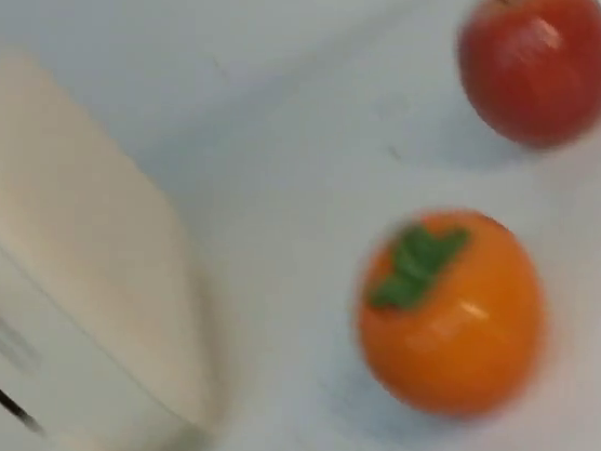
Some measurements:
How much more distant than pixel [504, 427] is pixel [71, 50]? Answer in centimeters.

46.4

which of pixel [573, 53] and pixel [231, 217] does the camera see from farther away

pixel [231, 217]

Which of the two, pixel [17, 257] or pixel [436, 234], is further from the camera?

pixel [17, 257]

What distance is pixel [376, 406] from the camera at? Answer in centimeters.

46.4

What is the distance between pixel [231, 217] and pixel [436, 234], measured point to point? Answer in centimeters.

35.4

